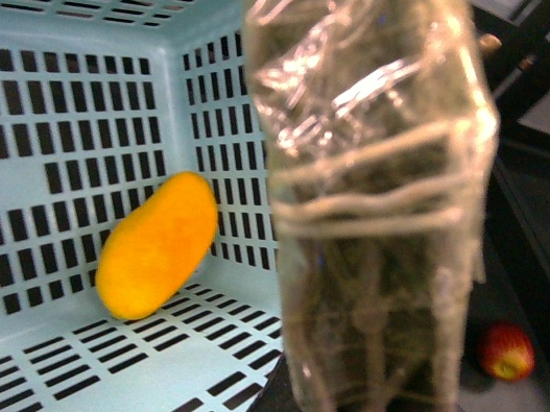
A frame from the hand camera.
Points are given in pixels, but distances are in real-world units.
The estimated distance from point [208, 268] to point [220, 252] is 0.021 meters.
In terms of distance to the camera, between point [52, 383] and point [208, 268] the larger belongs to point [208, 268].
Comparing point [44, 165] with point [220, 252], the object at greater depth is point [220, 252].
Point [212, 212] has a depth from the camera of 0.323 meters.
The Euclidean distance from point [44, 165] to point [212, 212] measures 0.117 meters.
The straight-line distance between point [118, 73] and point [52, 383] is 0.213 meters.
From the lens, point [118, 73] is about 0.314 meters away.
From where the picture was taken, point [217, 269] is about 0.351 meters away.
